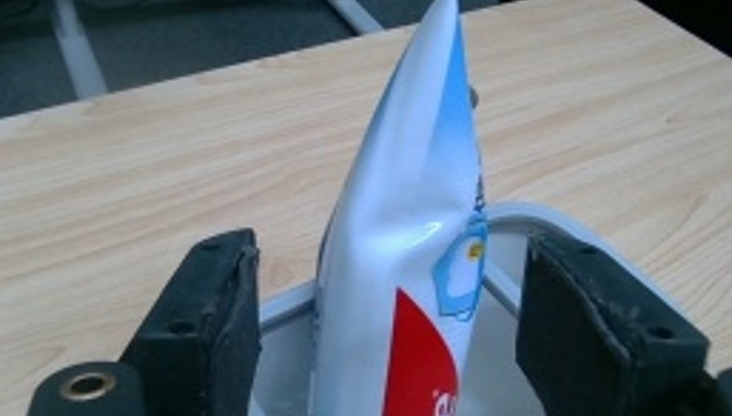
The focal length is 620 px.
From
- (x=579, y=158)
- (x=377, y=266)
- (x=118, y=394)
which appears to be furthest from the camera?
(x=579, y=158)

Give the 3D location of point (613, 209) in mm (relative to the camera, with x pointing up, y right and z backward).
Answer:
(-1, 143, -368)

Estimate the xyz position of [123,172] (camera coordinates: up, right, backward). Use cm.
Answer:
(2.0, -13.6, -34.0)

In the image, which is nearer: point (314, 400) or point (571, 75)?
point (314, 400)

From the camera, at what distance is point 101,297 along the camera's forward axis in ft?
0.92

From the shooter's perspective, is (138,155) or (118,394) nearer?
(118,394)

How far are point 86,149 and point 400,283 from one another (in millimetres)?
271

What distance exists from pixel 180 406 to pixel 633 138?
406 millimetres

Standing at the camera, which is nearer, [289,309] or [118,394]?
[118,394]

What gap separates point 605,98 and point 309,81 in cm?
20.9

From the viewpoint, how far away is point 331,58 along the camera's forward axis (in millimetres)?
445

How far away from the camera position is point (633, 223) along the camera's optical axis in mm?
362

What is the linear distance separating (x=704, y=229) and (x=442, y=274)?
0.28 meters

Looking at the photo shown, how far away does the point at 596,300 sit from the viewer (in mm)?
83

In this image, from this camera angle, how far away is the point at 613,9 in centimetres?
54.7

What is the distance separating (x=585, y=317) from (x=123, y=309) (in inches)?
9.56

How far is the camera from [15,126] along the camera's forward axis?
0.36 metres

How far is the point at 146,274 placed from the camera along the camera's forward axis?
0.963ft

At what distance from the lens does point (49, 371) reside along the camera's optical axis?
252 mm

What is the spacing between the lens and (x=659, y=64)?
0.49 meters

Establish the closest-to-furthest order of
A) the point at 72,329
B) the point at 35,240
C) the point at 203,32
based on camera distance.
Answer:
the point at 72,329, the point at 35,240, the point at 203,32

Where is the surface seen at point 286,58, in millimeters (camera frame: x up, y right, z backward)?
(104, -57, -439)

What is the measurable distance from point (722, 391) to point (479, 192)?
8.6cm
